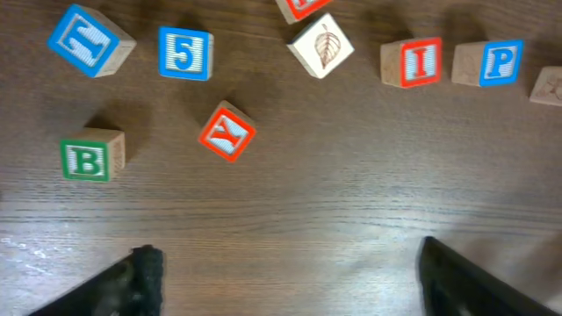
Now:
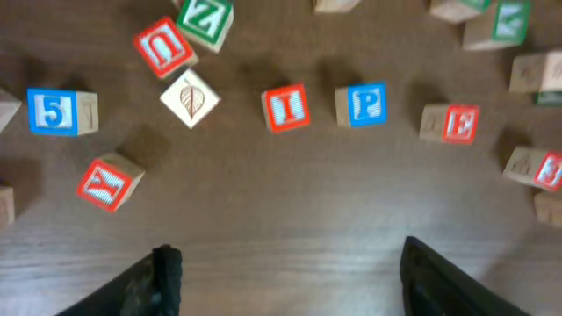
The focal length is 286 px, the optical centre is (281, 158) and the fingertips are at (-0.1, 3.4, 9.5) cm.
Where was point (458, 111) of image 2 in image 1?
out of view
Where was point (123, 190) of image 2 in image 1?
[244, 141]
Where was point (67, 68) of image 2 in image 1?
[185, 4]
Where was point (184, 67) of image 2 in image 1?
[323, 10]
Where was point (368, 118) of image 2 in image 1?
[498, 78]
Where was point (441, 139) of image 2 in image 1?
[559, 103]
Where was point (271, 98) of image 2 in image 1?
[406, 51]
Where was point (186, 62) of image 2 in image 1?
[326, 5]
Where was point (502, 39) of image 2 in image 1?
out of view
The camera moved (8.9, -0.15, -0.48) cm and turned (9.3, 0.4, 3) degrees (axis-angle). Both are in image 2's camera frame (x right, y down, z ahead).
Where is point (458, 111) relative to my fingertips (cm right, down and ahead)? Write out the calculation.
In image 1: out of view, so can't triangulate
Depth: about 23.3 cm
Right of the camera: about 14.6 cm
Down from the camera: about -3.9 cm
From the fingertips = (right, down, depth) - fingertips = (14.6, -3.9, 23.3) - (-0.1, 3.4, 9.5) = (14.7, -7.3, 13.8) cm
Between the fingers? no
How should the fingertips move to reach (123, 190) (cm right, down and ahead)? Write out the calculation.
In image 1: (244, 141)
Lens distortion: small
Without the rotation = (244, 141) rotated by (-9.3, -0.4, -3) degrees = (242, 190)
Disparity in x = 242 - 123 = 119 px
Pixels from centre = 242 - 281 = -39 px
Depth = (focal length * move right - pixels from centre * move ahead) / disparity = (286 * 8.9 - (-39) * (-0.48)) / 119 = (2545.4 - 18.72) / 119 = 2526.68 / 119 = 21.2 cm
Right of the camera = (x - centre x) * depth / focal length = (123 - 281) * 21.2 / 286 = -11.7 cm
Down from the camera = (y - centre y) * depth / focal length = (190 - 158) * 21.2 / 286 = 2.4 cm
From the fingertips = (right, down, depth) - fingertips = (-11.7, 2.4, 21.2) - (-0.1, 3.4, 9.5) = (-11.6, -1.0, 11.7) cm
Between the fingers? no
